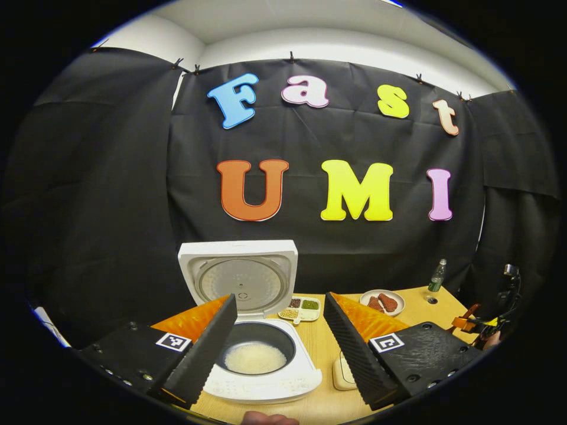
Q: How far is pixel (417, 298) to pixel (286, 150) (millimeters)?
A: Roughly 957 mm.
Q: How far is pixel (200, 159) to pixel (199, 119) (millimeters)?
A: Roughly 243 mm.
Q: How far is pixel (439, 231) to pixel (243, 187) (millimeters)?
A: Roughly 1009 mm.
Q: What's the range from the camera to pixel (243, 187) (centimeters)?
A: Roughly 82.3 cm.
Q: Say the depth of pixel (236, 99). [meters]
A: Roughly 0.746 m.
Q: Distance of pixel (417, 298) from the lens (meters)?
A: Roughly 0.586 m.
